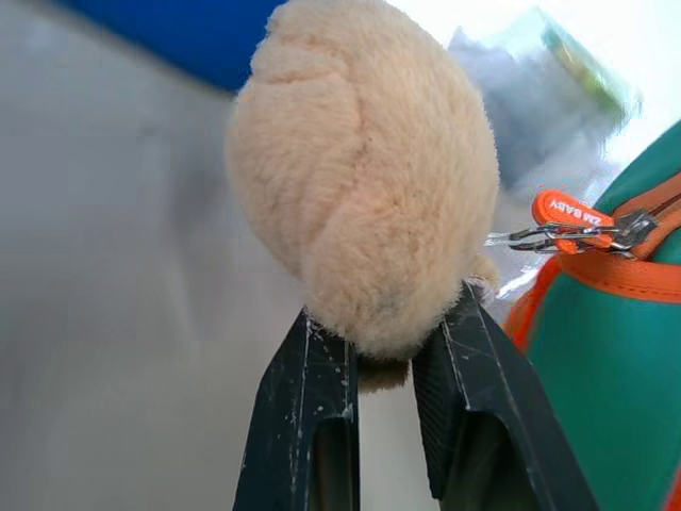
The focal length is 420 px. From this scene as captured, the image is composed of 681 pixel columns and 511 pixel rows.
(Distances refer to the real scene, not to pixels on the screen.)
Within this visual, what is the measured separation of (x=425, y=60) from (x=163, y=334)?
0.345 feet

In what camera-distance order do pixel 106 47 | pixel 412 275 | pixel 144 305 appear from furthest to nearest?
pixel 106 47 → pixel 144 305 → pixel 412 275

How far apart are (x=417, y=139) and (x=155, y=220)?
11.4 cm

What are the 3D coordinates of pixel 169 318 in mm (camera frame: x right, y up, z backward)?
(-54, -19, -132)

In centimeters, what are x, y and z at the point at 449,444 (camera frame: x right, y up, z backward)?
(1.6, -2.8, -6.3)

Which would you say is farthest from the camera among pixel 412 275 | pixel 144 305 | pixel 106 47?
pixel 106 47

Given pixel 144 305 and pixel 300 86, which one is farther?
pixel 144 305

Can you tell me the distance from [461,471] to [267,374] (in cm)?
3.4

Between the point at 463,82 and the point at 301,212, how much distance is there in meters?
0.04

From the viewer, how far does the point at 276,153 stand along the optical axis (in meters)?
0.07

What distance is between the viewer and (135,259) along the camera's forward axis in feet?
0.45

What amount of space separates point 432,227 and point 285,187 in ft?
0.08

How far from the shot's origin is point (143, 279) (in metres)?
0.13

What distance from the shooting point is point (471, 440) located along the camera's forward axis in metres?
0.06

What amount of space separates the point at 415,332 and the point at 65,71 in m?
0.17

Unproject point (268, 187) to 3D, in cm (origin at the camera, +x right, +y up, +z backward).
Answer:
(-1.2, 1.2, -7.2)

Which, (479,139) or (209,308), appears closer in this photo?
(479,139)

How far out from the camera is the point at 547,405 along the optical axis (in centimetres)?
6.1

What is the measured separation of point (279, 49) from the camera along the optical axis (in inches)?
3.20

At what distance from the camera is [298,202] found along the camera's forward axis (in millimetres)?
69

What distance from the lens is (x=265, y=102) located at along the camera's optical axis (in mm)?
76

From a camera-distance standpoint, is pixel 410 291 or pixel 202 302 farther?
pixel 202 302

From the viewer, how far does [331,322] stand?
0.07 metres
